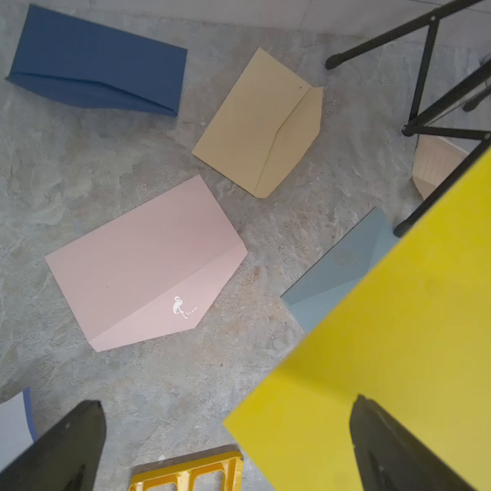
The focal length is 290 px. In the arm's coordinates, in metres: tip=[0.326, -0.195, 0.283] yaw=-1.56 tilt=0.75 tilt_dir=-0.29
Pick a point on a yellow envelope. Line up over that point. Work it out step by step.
Yellow envelope: pixel (259, 135)
Going straight down, the gripper lands at: (171, 347)
Gap right in the image ≈ 0.119 m
Gap up in the image ≈ 0.283 m
Image right, in the arm's axes = (cos(yaw), sin(yaw)) = (cos(-1.56), sin(-1.56)) = (0.011, -1.000)
Image up, in the arm's axes = (-sin(yaw), cos(yaw)) = (1.000, 0.011)
Move = gap right × image right + gap up × image up = 0.119 × (0.011, -1.000) + 0.283 × (1.000, 0.011) = (0.284, -0.116) m
Target = tip + move = (0.326, -0.195) + (0.284, -0.116) = (0.610, -0.311) m
Length of the move = √(0.284² + (-0.116)²) = 0.307 m
Already lined up (within 0.02 m)? 0.307 ≥ 0.02, so no
